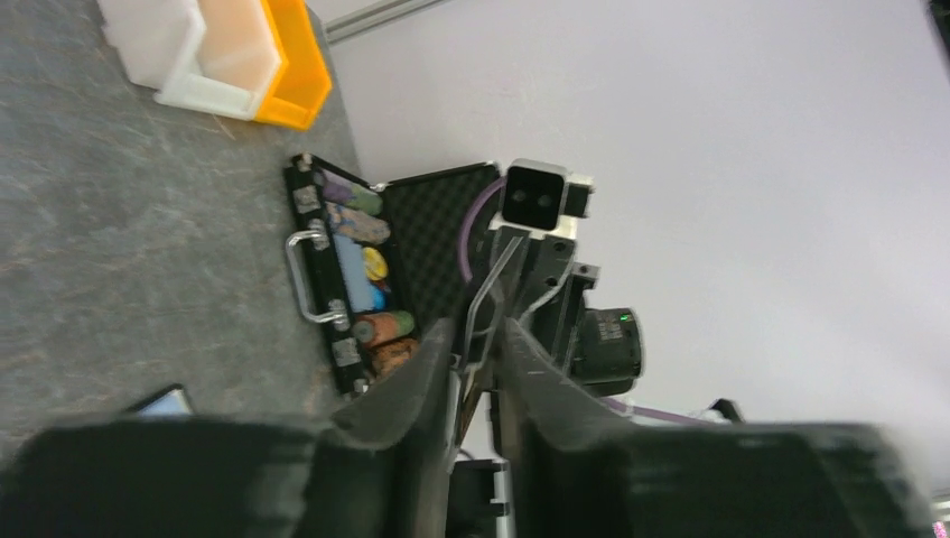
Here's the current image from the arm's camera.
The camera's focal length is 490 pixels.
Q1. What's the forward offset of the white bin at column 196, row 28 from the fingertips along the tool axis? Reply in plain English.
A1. Still 283 millimeters.

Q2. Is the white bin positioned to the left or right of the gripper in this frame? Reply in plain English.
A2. Left, no doubt.

